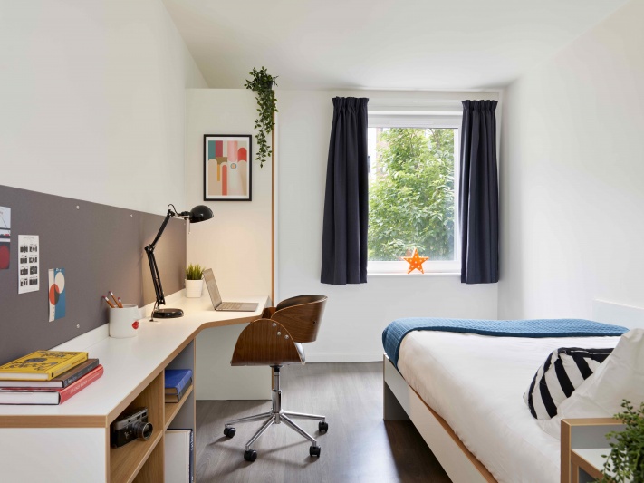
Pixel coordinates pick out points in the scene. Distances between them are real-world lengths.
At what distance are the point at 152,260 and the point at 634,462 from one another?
2324 millimetres

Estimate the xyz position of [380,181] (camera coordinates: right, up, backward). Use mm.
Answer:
(590, 600, -4916)

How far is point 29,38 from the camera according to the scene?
5.01 feet

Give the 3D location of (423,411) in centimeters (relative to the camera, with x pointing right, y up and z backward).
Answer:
(48, -81, -234)

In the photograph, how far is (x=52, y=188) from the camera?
1692mm

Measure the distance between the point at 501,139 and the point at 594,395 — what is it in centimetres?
382

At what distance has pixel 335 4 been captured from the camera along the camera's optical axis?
119 inches

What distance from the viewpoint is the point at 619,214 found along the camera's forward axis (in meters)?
3.15

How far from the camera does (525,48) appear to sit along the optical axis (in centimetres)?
373

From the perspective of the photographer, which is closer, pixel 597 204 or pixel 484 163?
pixel 597 204

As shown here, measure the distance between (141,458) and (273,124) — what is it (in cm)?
268

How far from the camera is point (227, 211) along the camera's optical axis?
3689 millimetres

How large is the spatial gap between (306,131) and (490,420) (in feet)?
11.5

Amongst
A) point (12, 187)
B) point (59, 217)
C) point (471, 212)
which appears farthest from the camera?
point (471, 212)

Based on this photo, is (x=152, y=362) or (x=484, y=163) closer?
(x=152, y=362)

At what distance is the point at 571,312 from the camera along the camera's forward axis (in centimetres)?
367

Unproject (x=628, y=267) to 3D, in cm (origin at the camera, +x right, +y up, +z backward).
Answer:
(190, -16, -307)

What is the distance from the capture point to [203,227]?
3.69 m

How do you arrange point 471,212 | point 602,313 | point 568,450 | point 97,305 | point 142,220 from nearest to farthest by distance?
point 568,450, point 97,305, point 142,220, point 602,313, point 471,212

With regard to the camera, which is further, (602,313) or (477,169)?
(477,169)

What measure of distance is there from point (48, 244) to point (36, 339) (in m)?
0.32

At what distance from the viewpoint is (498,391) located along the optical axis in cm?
181

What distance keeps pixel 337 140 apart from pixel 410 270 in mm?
1462
